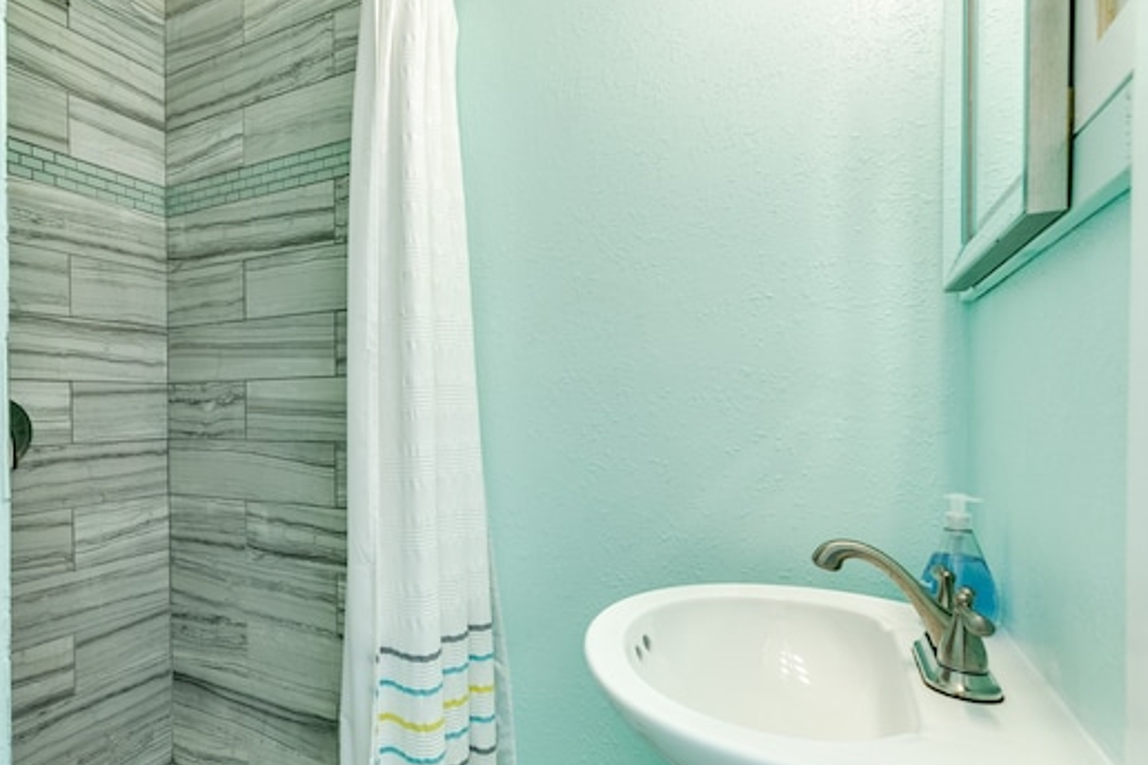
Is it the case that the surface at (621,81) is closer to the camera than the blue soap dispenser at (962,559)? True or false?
False

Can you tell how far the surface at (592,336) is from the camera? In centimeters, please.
Approximately 123.6 centimeters

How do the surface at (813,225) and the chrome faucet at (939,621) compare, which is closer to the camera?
The chrome faucet at (939,621)

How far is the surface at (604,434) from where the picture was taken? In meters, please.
Approximately 1.231 meters

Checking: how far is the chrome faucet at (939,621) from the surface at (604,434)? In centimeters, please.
Approximately 52.6 centimeters

